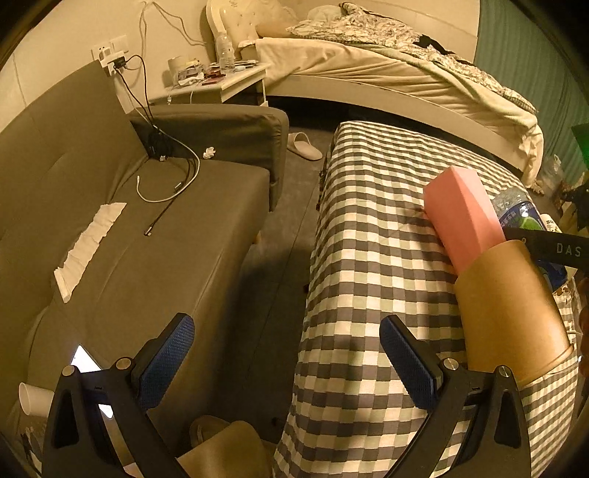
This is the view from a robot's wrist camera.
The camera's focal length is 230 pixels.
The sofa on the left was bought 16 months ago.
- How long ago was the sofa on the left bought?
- 16 months ago
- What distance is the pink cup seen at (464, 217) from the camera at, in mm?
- Around 131 millimeters.
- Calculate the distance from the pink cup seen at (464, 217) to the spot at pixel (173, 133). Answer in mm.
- Around 737 millimeters.
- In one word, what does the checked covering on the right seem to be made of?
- Fabric
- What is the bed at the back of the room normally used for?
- It is normally used for sleeping or resting.
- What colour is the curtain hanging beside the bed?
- Green
